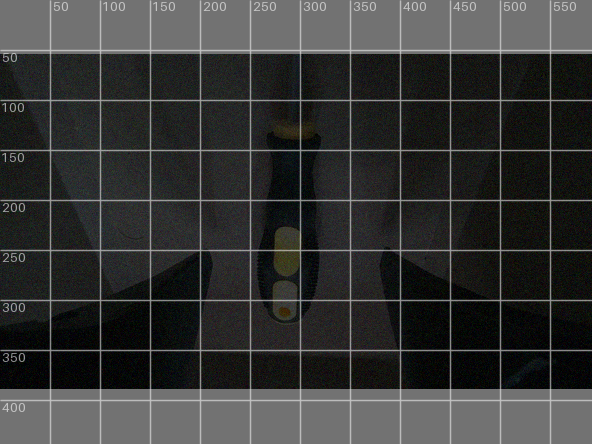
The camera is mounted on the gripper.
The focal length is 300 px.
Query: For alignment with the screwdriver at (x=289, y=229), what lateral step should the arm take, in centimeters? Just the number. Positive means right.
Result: -0.2
